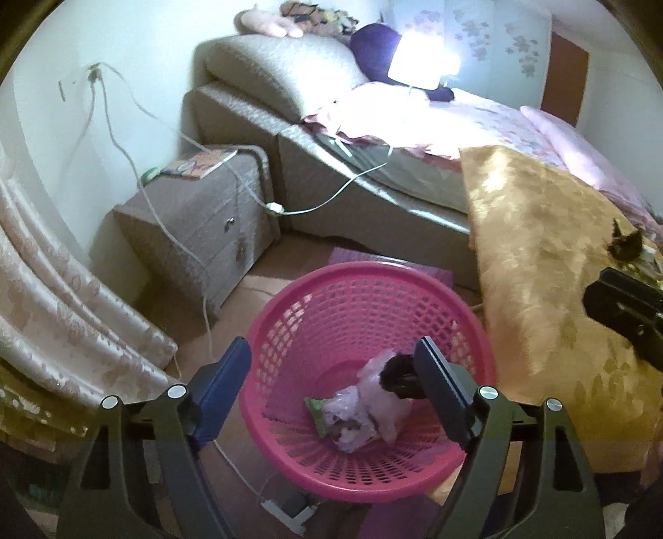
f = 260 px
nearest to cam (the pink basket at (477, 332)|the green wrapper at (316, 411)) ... The pink basket.
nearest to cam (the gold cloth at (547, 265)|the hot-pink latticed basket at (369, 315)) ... The gold cloth.
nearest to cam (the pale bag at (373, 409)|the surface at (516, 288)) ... The surface at (516, 288).
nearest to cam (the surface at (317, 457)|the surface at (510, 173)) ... The surface at (317, 457).
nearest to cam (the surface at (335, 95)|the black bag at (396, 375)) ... The black bag at (396, 375).
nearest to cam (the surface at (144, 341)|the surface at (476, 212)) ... The surface at (476, 212).
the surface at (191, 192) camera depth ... 615 millimetres.
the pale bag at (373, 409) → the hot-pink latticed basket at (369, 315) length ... 113 millimetres.
